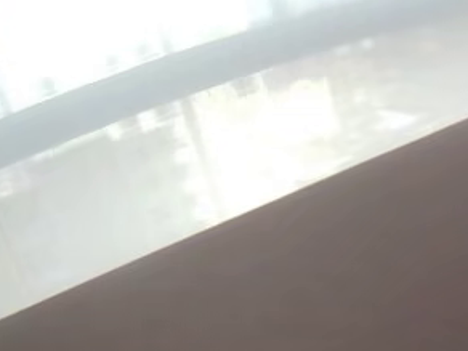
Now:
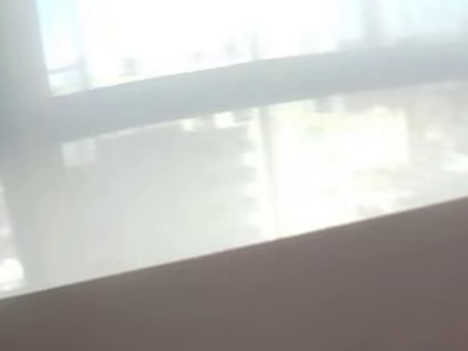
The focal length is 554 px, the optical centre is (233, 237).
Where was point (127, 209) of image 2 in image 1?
[65, 228]
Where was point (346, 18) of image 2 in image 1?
out of view
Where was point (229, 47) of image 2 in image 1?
[137, 48]
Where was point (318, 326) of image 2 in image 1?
[273, 308]
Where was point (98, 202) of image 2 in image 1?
[36, 227]
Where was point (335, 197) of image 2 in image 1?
[269, 177]
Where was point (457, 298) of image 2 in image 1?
[407, 253]
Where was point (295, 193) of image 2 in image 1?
[229, 179]
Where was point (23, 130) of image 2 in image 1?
out of view
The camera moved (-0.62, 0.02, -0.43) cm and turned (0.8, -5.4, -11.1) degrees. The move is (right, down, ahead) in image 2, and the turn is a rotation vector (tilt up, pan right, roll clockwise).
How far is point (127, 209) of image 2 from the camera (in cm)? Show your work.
In image 1: (65, 228)
Lens distortion: too large to triangulate
Depth by eye ≈ 68.8 cm
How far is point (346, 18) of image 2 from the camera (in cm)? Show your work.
In image 1: out of view, so can't triangulate
Depth by eye ≈ 67.6 cm
